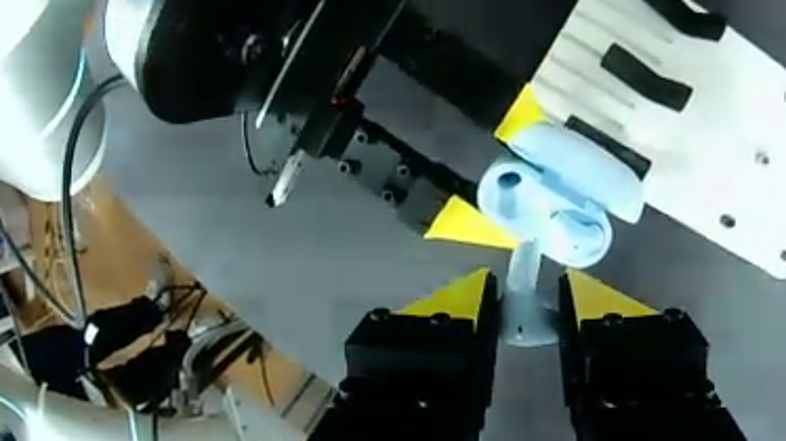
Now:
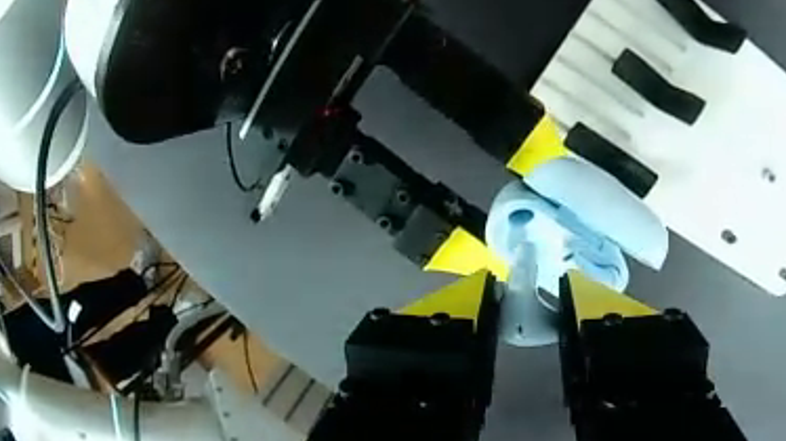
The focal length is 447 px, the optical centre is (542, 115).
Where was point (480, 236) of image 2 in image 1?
[473, 202]
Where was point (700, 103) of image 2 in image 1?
[688, 91]
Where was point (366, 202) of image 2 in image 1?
[371, 180]
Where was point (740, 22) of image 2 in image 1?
[722, 11]
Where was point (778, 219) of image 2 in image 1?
[776, 201]
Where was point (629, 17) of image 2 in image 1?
[614, 14]
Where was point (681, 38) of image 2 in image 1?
[666, 31]
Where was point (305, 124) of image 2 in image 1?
[315, 109]
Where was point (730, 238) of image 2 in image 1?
[728, 222]
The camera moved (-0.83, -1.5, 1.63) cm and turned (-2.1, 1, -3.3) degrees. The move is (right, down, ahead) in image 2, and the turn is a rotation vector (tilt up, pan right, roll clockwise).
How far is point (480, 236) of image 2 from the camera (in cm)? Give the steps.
Match in image 1: (473, 202)
Lens distortion: small
Without the rotation = (473, 202) rotated by (2.1, -1, 3.3) degrees = (461, 181)
Parallax in y = 181 − 236 = -55 px
Pixels from centre = 181 − 115 = 66 px
Depth = (focal length × move down − pixels from centre × move ahead) / parallax = (447 × (-1.5) − 66 × 1.63) / (-55) = (-670.5 − 107.58) / (-55) = -778.08 / (-55) = 14.1 cm
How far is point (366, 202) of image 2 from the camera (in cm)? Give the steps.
Match in image 1: (371, 180)
Lens distortion: too large to triangulate
Depth ≈ 13.9 cm
